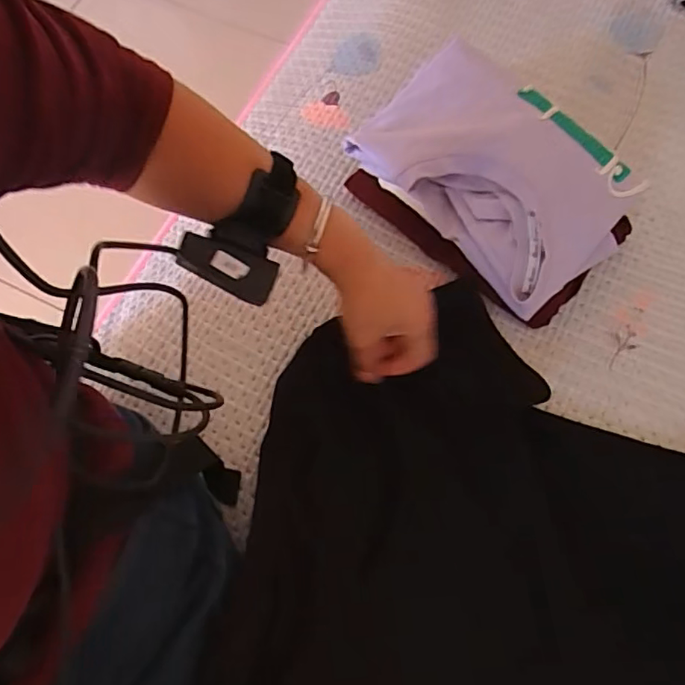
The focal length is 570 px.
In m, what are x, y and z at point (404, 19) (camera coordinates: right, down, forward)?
(0.076, -0.395, 0.693)

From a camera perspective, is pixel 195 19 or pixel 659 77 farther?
pixel 195 19

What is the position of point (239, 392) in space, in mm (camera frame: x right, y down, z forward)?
(-97, 48, 536)

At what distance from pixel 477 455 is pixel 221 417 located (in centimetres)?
23.6

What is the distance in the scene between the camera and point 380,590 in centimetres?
46.5

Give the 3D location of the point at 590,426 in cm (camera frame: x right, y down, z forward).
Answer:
(23.3, 7.9, 53.1)

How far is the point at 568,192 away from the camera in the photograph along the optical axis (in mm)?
497

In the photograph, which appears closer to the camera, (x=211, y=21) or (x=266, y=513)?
(x=266, y=513)

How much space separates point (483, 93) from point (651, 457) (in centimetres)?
36.7

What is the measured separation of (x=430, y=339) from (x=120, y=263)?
0.36 metres

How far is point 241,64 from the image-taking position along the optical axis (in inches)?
56.08

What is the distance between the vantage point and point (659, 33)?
0.70 metres

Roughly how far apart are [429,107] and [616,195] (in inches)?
7.48

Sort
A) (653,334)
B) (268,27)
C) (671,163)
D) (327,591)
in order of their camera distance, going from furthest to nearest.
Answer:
(268,27)
(671,163)
(653,334)
(327,591)

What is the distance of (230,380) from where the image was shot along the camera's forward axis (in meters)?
0.54

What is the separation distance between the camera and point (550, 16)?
69.1 cm

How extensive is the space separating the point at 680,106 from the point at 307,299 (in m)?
0.51

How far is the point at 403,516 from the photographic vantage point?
0.49 m

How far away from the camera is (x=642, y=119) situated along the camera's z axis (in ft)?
2.16

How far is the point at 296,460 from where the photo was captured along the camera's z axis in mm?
503

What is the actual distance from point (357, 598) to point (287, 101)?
54.4 cm

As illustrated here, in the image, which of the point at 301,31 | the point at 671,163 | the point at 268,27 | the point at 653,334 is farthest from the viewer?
the point at 268,27

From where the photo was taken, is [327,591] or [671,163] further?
[671,163]
